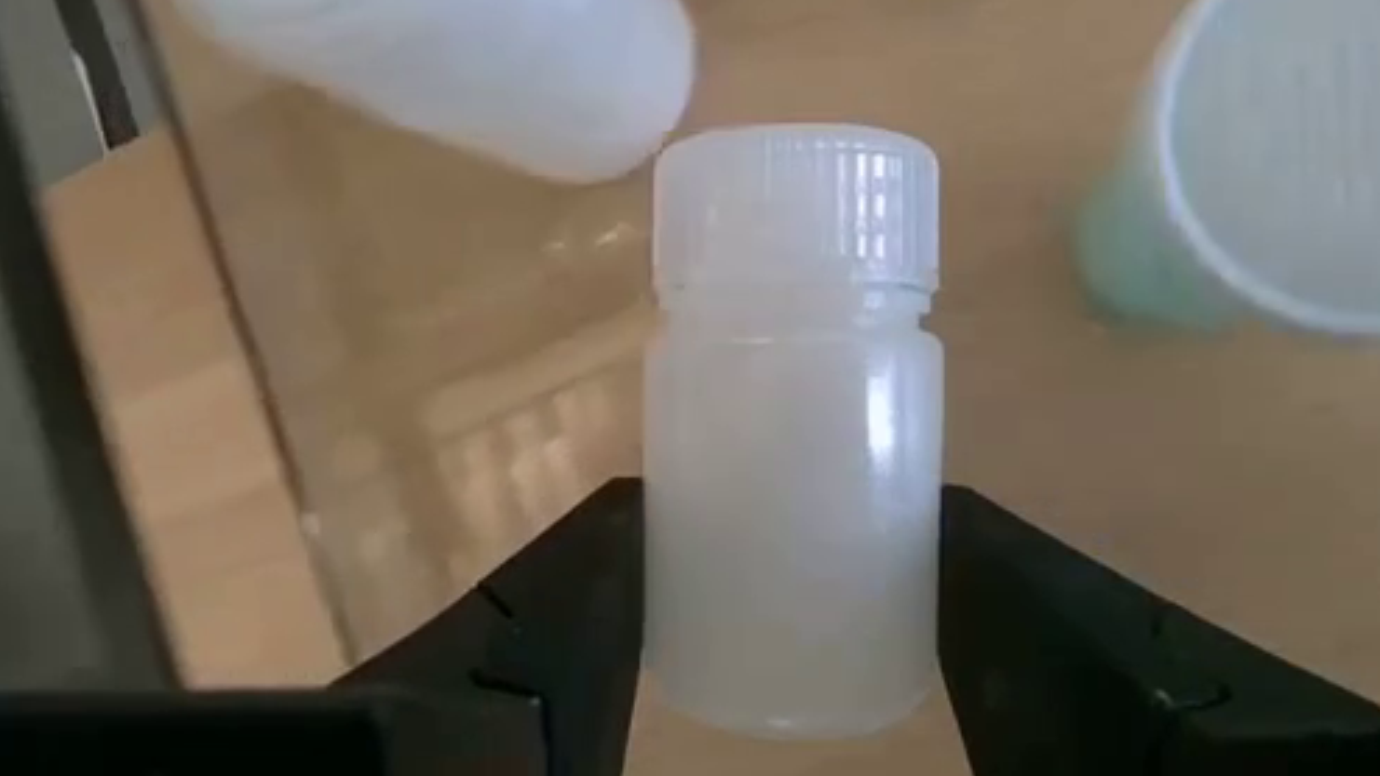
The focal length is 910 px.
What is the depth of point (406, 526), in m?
0.141
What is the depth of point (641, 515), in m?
0.096
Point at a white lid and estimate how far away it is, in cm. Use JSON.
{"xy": [1364, 115], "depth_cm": 5.3}
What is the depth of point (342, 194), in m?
0.142
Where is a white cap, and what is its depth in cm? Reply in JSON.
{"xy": [797, 210], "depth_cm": 8.8}
